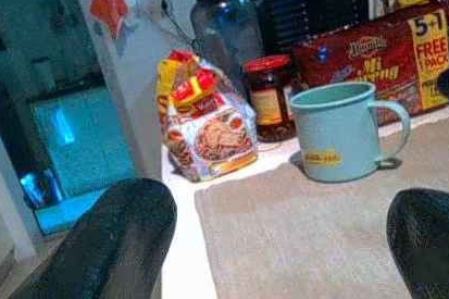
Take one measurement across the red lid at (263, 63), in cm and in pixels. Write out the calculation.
Real span ≈ 6.0 cm
Opposite edges: (243, 68), (289, 59)
Apparent span = √((289 − 243)² + (68 − 59)²) = 47 px
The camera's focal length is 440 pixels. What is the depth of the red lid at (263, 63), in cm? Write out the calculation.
Depth = focal length × real span ÷ apparent span = 440 × 6.0 ÷ 47 = 56.2 cm
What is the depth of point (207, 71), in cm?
50.5
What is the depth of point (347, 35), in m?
0.521
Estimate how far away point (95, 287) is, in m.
0.063
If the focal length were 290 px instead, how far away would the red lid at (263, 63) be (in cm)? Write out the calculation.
Depth = focal length × real span ÷ apparent span = 290 × 6.0 ÷ 47 = 37.0 cm
